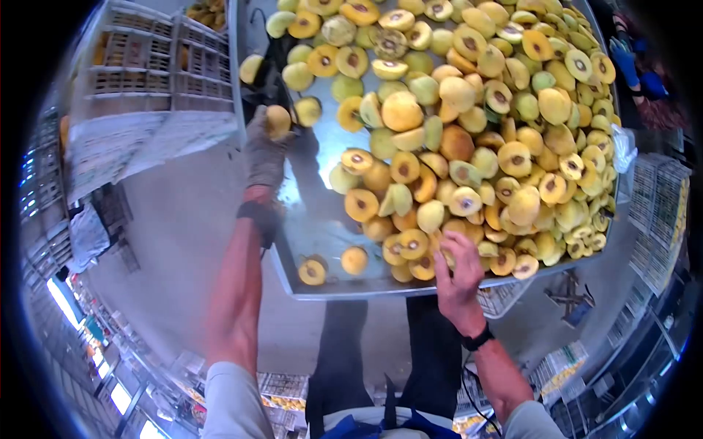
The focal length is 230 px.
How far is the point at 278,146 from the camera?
356mm

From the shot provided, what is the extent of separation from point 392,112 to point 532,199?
1.050 feet

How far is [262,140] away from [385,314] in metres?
1.250

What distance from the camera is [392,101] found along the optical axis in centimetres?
36.6

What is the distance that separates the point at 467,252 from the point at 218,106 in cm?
70.0

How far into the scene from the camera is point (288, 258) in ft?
1.968

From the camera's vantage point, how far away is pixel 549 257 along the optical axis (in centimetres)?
44.7

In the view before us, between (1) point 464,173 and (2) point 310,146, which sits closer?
(1) point 464,173

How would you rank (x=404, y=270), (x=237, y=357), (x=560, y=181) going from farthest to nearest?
1. (x=404, y=270)
2. (x=560, y=181)
3. (x=237, y=357)

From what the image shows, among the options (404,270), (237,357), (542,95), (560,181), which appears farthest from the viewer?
(404,270)

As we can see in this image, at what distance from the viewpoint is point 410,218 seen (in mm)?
478

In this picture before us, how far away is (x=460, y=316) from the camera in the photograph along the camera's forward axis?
326mm

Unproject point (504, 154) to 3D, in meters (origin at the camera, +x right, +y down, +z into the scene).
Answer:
(0.283, -0.141, 0.367)

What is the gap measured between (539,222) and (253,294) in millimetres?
606

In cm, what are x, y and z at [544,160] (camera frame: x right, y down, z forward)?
(40.0, -14.1, 35.5)

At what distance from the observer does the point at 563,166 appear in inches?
12.47

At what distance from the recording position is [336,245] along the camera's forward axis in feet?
1.880

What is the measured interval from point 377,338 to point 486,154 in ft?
4.068

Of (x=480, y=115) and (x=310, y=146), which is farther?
(x=310, y=146)

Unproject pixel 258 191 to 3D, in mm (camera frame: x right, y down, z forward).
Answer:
(-168, -55, 334)

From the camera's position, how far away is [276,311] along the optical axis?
1.535 meters

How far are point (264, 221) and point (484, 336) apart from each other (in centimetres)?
42.5
